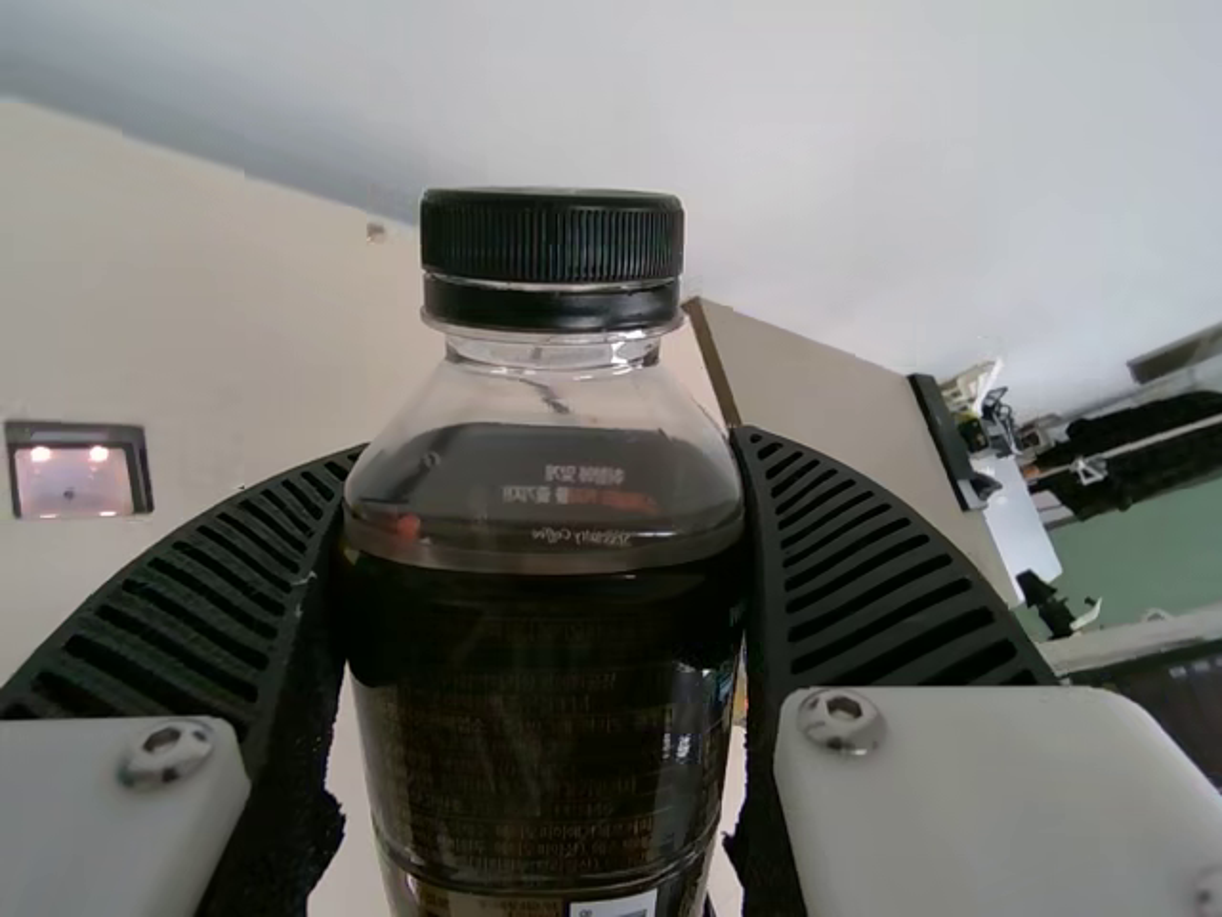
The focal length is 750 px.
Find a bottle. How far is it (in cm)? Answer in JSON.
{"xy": [541, 572], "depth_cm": 9.0}
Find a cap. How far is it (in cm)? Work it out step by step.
Location: (520, 258)
Endpoints: (551, 190), (551, 331)
Size in pixels = 331 - 190 = 141 px
Physical size ≈ 1.8 cm
Depth = focal length * physical size / size in pixels = 750 * 1.8 / 141 = 9.6 cm
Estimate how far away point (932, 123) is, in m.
0.748
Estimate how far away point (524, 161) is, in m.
0.658
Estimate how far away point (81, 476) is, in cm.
38.6
